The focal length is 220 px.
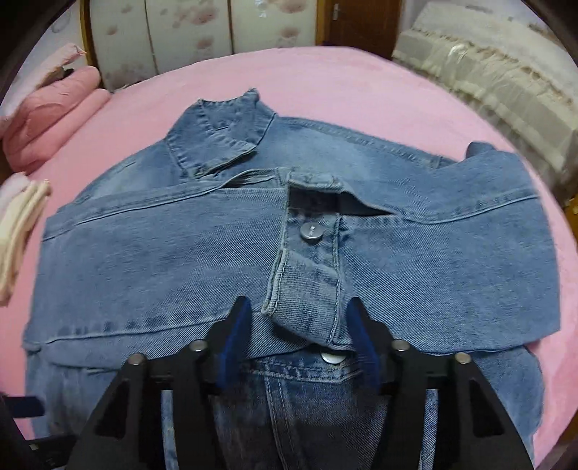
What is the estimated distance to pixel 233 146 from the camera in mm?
199

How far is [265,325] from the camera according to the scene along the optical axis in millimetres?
123

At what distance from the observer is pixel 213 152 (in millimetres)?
200

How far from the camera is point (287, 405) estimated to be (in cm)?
10.1

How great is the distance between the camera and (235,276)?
144 mm

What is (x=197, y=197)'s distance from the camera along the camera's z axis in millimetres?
180

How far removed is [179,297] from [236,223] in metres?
0.07

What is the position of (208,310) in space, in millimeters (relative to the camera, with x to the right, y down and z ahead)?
(-52, 40, 132)

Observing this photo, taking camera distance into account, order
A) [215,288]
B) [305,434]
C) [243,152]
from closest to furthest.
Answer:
[305,434] → [215,288] → [243,152]

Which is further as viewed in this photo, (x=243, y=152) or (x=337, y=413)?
(x=243, y=152)

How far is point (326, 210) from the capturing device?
0.518 feet

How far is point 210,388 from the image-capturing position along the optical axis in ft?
0.20

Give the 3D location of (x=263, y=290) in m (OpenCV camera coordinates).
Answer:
(-0.017, 0.027, 0.137)

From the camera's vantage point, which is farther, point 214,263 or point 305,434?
point 214,263

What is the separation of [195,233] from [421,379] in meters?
0.17

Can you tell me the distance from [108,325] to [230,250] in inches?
4.63

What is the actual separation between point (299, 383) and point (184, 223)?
0.470ft

